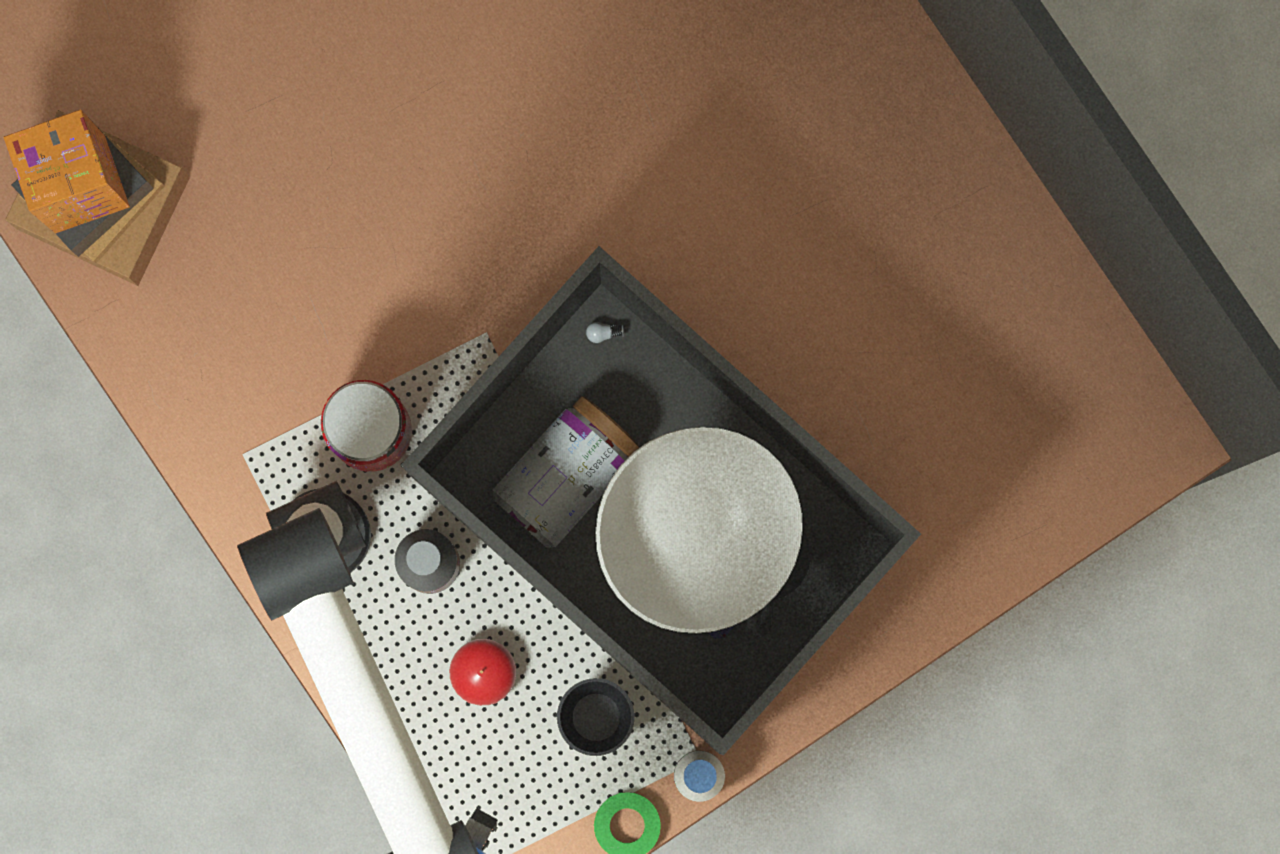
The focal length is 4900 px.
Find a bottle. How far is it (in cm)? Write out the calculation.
Location: (699, 776)
Opposite edges: (674, 776), (724, 776)
Size in the image = 724 − 674 = 50 px
Actual size ≈ 4.7 cm
Depth = focal length × actual size ÷ size in the image = 4900 × 4.7 ÷ 50 = 460.6 cm
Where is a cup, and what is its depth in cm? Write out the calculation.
Location: (595, 717)
Opposite edges: (557, 717), (634, 717)
Size in the image = 634 − 557 = 77 px
Actual size ≈ 7.0 cm
Depth = focal length × actual size ÷ size in the image = 4900 × 7.0 ÷ 77 = 445.5 cm
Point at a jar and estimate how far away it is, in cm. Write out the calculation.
Location: (366, 425)
Opposite edges: (336, 455), (396, 396)
Size in the image = √((396 − 336)² + (455 − 396)²) = 84 px
Actual size ≈ 7.5 cm
Depth = focal length × actual size ÷ size in the image = 4900 × 7.5 ÷ 84 = 437.5 cm
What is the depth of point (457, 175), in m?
4.534
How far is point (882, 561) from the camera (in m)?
4.292
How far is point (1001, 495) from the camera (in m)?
4.518
